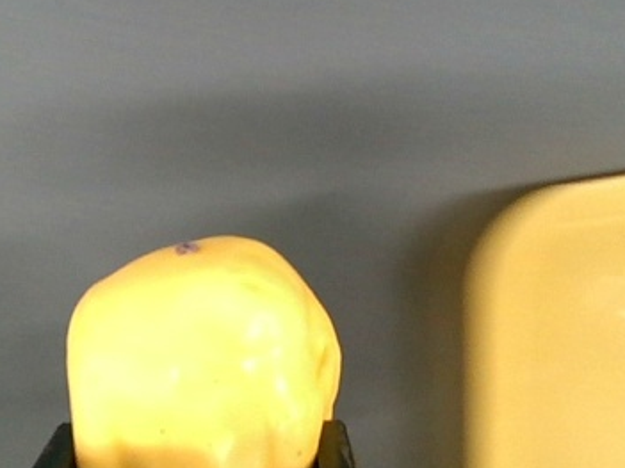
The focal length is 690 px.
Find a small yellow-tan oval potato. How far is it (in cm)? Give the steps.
Pixel: (202, 351)
Endpoints: (75, 440), (317, 440)
Size in pixels = 317 - 75 = 242 px
Real size ≈ 5.1 cm
Depth = focal length · real size / size in pixels = 690 · 5.1 / 242 = 14.5 cm
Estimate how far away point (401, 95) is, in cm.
25.4
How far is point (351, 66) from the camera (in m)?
0.248
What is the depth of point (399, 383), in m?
0.286
